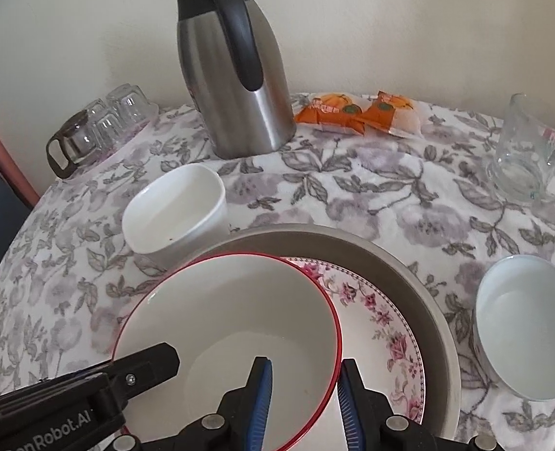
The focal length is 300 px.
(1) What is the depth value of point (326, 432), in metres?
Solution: 0.151 metres.
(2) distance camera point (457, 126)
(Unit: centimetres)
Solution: 37.8 centimetres.
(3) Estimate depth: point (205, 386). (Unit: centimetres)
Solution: 15.5 centimetres.
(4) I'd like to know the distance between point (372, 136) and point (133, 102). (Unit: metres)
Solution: 0.484 metres.
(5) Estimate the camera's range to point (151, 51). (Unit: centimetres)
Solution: 54.7 centimetres.
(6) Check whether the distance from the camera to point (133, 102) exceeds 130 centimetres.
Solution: No.
